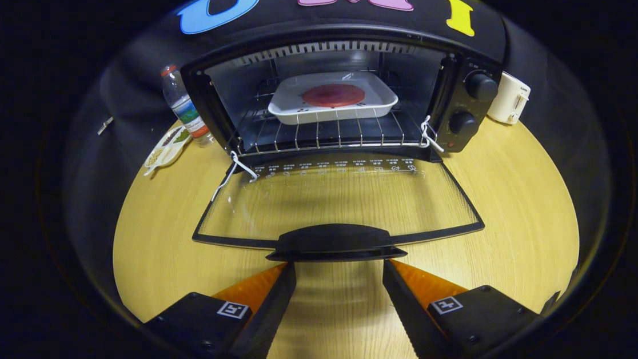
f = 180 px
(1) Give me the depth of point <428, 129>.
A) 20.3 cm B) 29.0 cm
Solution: A
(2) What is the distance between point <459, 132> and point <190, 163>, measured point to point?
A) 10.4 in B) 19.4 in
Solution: B
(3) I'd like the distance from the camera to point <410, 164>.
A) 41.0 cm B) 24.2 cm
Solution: B
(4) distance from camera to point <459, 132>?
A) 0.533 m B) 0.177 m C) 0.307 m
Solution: B
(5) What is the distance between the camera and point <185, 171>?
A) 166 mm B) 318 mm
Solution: B
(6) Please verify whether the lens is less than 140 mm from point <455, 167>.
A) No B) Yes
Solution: A
